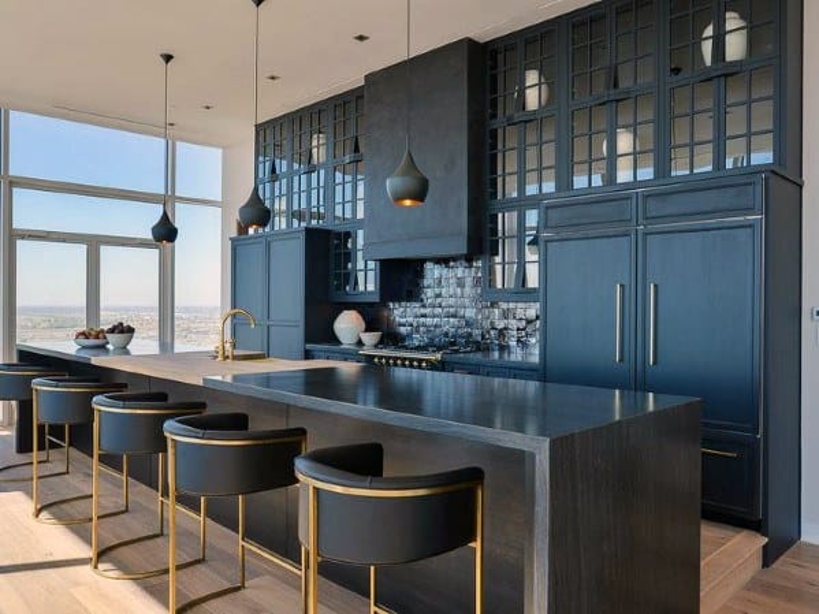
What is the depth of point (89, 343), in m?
4.855
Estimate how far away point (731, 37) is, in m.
3.551
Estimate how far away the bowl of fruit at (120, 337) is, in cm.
496.5
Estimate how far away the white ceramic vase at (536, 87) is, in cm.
457.8
